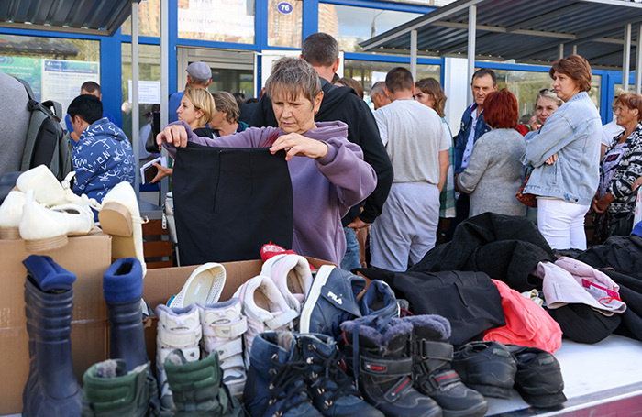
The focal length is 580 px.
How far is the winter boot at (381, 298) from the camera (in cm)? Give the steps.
Edge pixels: (358, 303), (399, 304)
Actual span across the line of sight ~ 10.8 cm
Apparent span = sqrt((399 - 358)**2 + (304 - 303)**2) = 41 px
Distance from the camera = focal length * actual span / apparent span = 580 * 10.8 / 41 = 152.8 cm
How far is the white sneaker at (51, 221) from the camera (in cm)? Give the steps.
Edge pixels: (19, 222), (94, 222)
Actual span across the line of sight ~ 15.2 cm
Apparent span = 94 - 19 = 75 px
Distance from the camera = focal length * actual span / apparent span = 580 * 15.2 / 75 = 117.5 cm
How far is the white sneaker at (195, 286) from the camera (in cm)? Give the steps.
Edge pixels: (219, 263), (182, 307)
Actual span across the line of sight ~ 16.2 cm
Apparent span = sqrt((219 - 182)**2 + (307 - 263)**2) = 57 px
Distance from the camera = focal length * actual span / apparent span = 580 * 16.2 / 57 = 164.8 cm
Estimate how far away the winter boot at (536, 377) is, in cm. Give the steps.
Edge pixels: (536, 348), (536, 408)
Actual span across the line of sight ~ 15.0 cm
Apparent span = 408 - 348 = 60 px
Distance from the camera = focal length * actual span / apparent span = 580 * 15.0 / 60 = 145.0 cm
